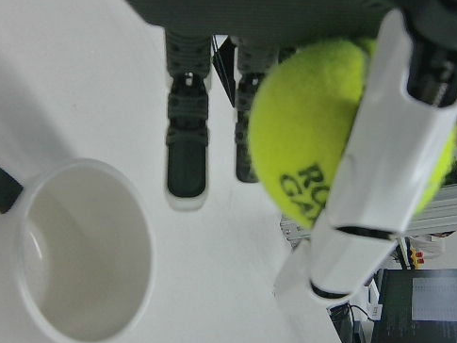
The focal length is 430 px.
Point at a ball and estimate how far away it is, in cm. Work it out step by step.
Pixel: (322, 147)
Endpoints: (275, 202), (325, 41)
Apparent span = √((325 − 275)² + (202 − 41)²) = 169 px
True span ≈ 4.3 cm
Depth = focal length × true span / apparent span = 430 × 4.3 / 169 = 10.9 cm
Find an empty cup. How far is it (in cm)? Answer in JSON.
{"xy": [82, 255], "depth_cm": 26.8}
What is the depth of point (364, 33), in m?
0.099
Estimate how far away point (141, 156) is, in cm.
41.6
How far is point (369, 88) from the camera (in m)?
0.080
